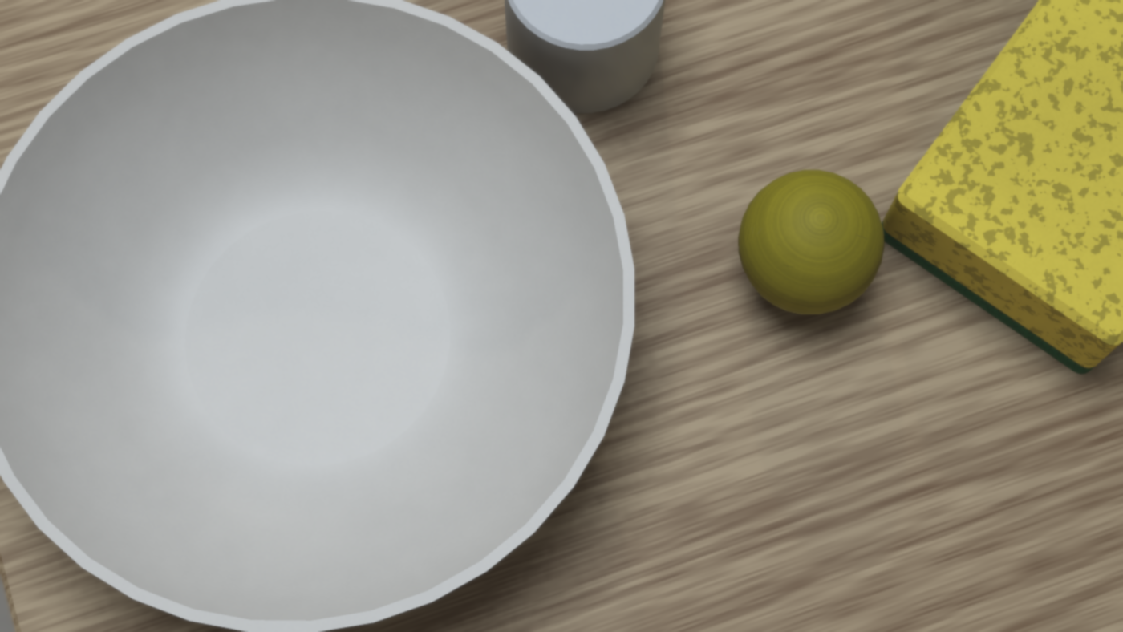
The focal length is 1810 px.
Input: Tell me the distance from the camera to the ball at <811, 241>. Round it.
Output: 48 centimetres
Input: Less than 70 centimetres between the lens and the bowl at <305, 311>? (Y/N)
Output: Y
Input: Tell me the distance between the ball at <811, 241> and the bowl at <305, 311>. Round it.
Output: 14 centimetres
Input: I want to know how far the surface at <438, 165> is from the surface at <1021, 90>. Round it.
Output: 16 centimetres
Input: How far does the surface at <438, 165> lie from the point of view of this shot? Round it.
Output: 52 centimetres
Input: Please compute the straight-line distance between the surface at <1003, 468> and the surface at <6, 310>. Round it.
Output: 28 centimetres
